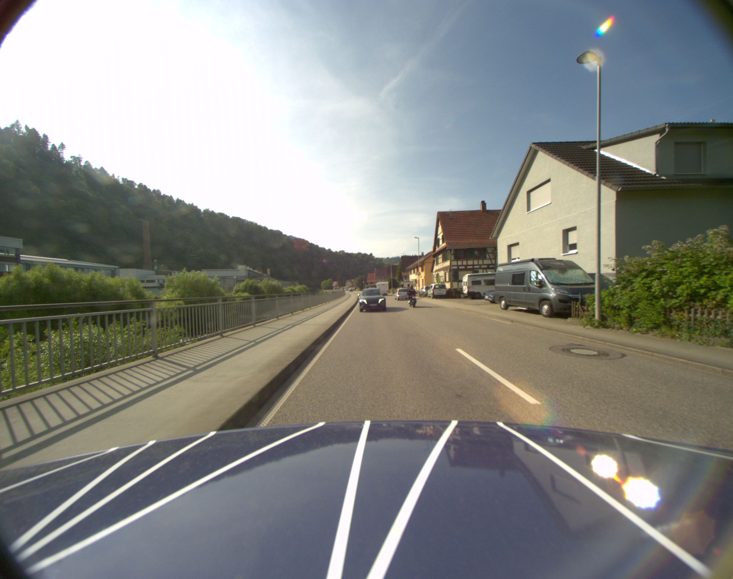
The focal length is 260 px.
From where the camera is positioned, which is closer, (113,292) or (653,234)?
(653,234)

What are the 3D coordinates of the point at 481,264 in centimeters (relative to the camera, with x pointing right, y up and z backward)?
(1305, 318, -2950)

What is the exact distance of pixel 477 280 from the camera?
26.4m

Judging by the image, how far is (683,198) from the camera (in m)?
10.1

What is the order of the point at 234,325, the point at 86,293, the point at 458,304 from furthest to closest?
the point at 86,293 > the point at 458,304 > the point at 234,325

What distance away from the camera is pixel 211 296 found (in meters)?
53.9

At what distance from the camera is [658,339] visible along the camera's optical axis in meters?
6.20

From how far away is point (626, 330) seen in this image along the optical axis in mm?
6996

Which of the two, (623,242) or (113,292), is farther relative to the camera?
(113,292)

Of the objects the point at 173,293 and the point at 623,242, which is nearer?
the point at 623,242

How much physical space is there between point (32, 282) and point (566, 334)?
44.4m

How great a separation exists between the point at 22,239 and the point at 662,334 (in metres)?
72.1

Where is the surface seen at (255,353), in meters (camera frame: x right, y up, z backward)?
(-2.77, -1.50, -6.34)

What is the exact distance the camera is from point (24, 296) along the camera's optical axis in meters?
25.3

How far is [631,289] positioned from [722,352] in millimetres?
2345

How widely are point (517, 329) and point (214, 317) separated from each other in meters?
10.2

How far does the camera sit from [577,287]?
32.5 feet

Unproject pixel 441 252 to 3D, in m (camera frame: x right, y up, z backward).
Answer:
(9.77, 5.24, -33.97)

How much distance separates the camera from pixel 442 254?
33.3 meters

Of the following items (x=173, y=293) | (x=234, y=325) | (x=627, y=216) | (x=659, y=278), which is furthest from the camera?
(x=173, y=293)

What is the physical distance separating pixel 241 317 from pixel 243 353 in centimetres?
313

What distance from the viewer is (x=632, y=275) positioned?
22.0 feet

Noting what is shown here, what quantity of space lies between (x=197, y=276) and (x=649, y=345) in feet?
207
